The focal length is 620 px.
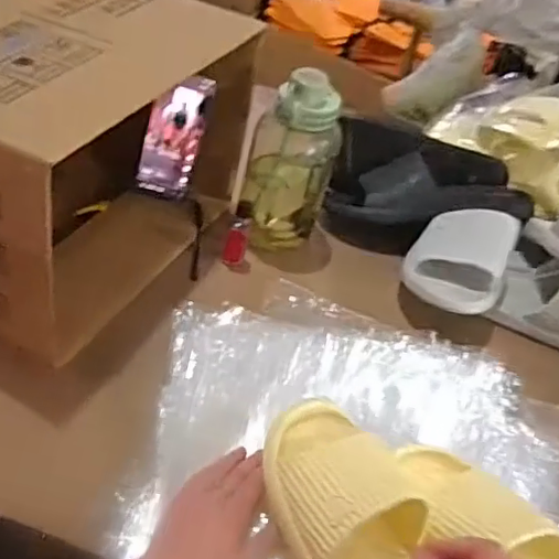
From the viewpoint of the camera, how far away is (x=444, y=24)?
151.1 centimetres

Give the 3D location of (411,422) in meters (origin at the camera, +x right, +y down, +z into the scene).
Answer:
(0.130, 0.148, 0.652)

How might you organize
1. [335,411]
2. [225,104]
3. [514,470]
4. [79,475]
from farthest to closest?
[225,104] → [79,475] → [514,470] → [335,411]

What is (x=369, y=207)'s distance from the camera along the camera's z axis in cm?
92.1

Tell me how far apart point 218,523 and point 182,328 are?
8.49 inches

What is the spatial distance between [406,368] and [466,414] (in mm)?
74

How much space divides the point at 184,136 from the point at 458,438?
50.9 centimetres

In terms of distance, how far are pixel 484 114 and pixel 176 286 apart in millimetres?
601

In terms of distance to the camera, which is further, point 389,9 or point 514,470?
point 389,9

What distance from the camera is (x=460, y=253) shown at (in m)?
0.841

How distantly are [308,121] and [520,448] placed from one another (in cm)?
42.1

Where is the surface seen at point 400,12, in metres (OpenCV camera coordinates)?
(0.242, -0.565, 1.527)

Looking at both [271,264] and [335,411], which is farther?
[271,264]

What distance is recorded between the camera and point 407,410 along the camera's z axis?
66.0 centimetres

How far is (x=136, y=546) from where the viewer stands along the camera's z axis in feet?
1.638

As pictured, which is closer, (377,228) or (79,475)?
(79,475)

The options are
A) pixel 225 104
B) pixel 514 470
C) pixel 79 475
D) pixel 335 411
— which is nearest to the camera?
pixel 335 411

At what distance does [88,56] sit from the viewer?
64.6 cm

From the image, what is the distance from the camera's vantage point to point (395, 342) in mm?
711

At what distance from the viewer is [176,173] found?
864 mm

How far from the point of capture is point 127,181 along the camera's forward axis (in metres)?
0.853

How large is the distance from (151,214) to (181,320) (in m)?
0.244

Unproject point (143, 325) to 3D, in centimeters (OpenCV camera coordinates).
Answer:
(-16.5, 5.5, 73.3)
